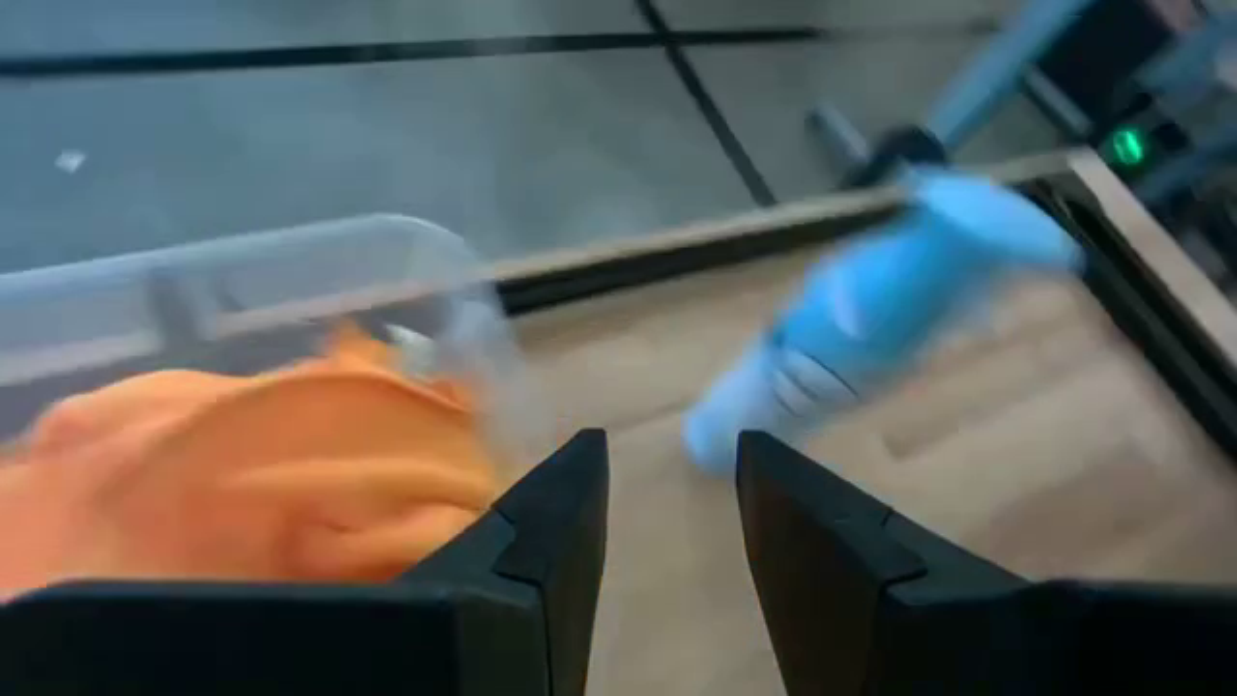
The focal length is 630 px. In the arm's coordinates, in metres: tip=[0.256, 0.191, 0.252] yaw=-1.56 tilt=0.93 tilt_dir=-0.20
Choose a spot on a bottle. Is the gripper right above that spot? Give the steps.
Bottle: pixel (891, 290)
Spot straight below the gripper: (512, 646)
Gap right in the picture ≈ 0.115 m
Gap up in the picture ≈ 0.107 m
Picture right, in the arm's axes = (cos(yaw), sin(yaw)) = (cos(-1.56), sin(-1.56)) = (0.011, -1.000)
Picture up, in the arm's axes = (-sin(yaw), cos(yaw)) = (1.000, 0.011)
Move = gap right × picture right + gap up × picture up = 0.115 × (0.011, -1.000) + 0.107 × (1.000, 0.011) = (0.108, -0.114) m
Target = tip + move = (0.256, 0.191) + (0.108, -0.114) = (0.364, 0.077) m
Distance to move = √(0.108² + (-0.114)²) = 0.157 m
Lined up (within 0.02 m)? 0.157 ≥ 0.02, so no
